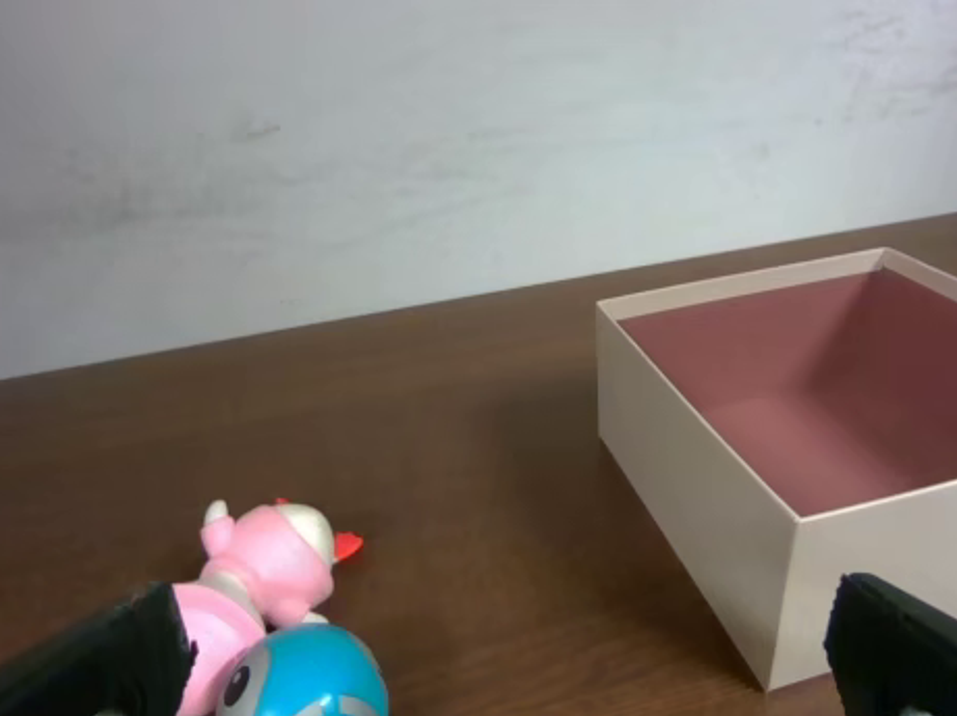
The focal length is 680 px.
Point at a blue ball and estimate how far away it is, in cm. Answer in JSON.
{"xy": [308, 696], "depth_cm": 22.1}
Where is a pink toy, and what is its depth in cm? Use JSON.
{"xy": [254, 571], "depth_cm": 29.7}
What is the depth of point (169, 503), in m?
0.409
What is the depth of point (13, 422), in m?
0.513
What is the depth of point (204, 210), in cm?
55.5
